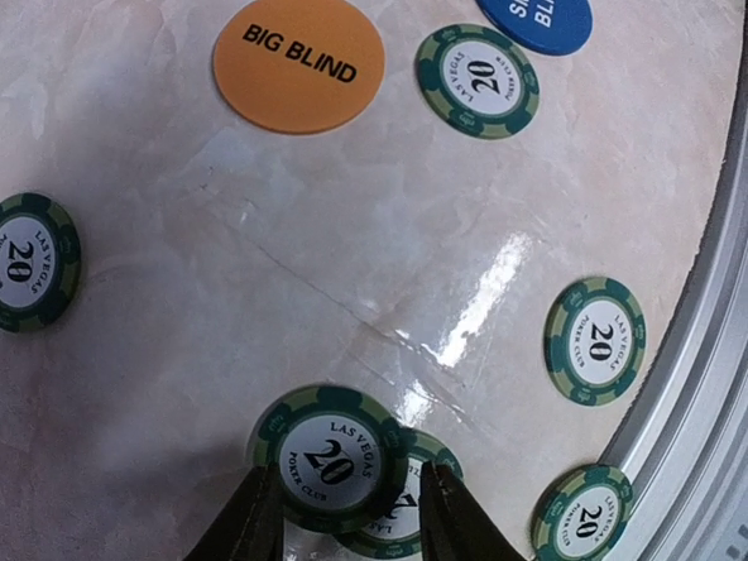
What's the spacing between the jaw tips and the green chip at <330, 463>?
0.014 m
